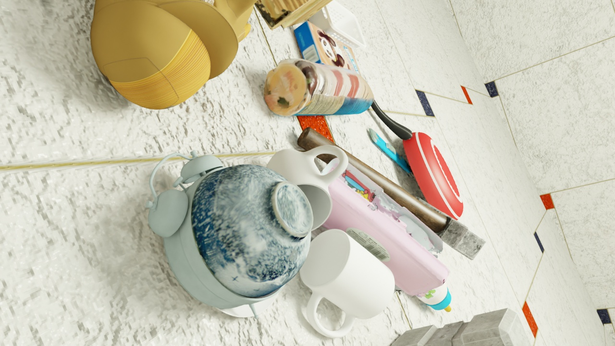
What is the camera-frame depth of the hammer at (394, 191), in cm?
68.9
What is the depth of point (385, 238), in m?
0.537
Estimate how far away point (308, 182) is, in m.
0.466
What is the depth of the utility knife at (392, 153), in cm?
88.2
